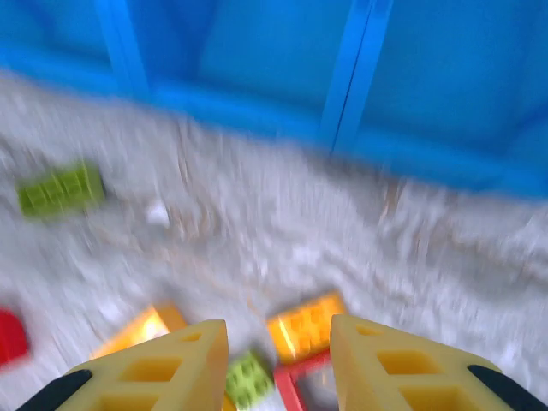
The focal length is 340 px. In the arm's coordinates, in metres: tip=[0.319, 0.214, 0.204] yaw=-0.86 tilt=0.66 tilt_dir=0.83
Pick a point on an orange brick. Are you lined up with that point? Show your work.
Orange brick: pixel (307, 325)
Spot straight below the gripper: (300, 296)
Error right in the image ≈ 0.006 m
Error up in the image ≈ -0.021 m
Image right, in the arm's axes = (cos(yaw), sin(yaw)) = (cos(-0.86), sin(-0.86)) = (0.652, -0.758)
Image up, in the arm's axes = (-sin(yaw), cos(yaw)) = (0.758, 0.652)
Move = error right * image right + error up * image up = 0.006 * (0.652, -0.758) + (-0.021) * (0.758, 0.652) = (-0.012, -0.018) m
New position = tip + move = (0.319, 0.214) + (-0.012, -0.018) = (0.307, 0.196) m
Distance to move = sqrt((-0.012)^2 + (-0.018)^2) = 0.022 m
Lined up (within 0.02 m)? 0.022 >= 0.02, so no
